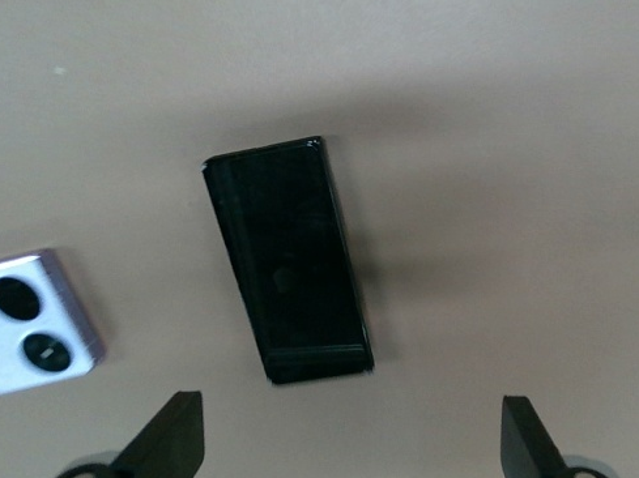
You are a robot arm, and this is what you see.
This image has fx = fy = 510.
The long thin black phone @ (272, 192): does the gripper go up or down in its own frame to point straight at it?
up

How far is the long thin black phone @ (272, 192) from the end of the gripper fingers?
16 centimeters

